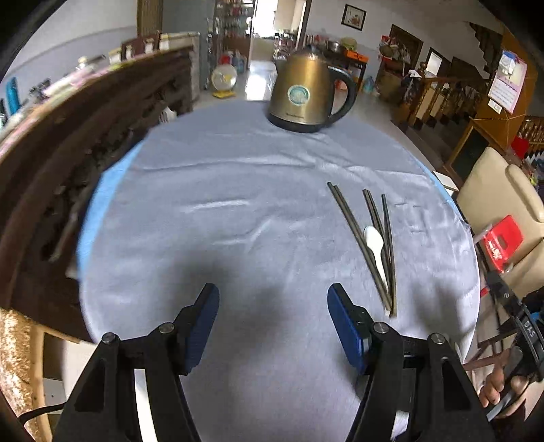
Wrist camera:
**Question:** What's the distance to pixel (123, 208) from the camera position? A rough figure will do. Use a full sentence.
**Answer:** Along the camera's viewing axis, pixel (123, 208) is 28 centimetres out.

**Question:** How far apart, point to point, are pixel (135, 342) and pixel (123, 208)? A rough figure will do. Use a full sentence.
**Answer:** In the real scene, pixel (135, 342) and pixel (123, 208) are separated by 30 centimetres, point to point.

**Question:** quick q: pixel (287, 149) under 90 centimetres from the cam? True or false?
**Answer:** true

